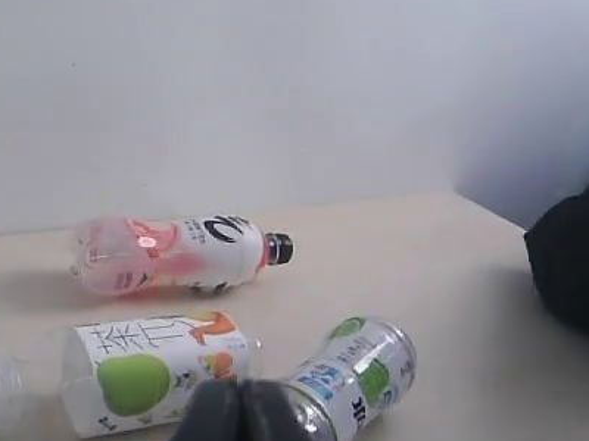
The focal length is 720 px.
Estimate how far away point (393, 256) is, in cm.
83.1
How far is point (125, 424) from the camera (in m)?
0.46
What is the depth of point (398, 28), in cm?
87.5
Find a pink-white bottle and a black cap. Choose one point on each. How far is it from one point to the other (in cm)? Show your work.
Pink-white bottle: at (125, 255), depth ≈ 60.1 cm
Black cap: at (279, 243), depth ≈ 68.4 cm
Gap in the image plane ≈ 13.2 cm
Depth gap = 68.4 - 60.1 = 8.3 cm
Distance = sqrt(gap in the image plane^2 + depth gap^2) = sqrt(13.2^2 + 8.3^2) = 15.6 cm
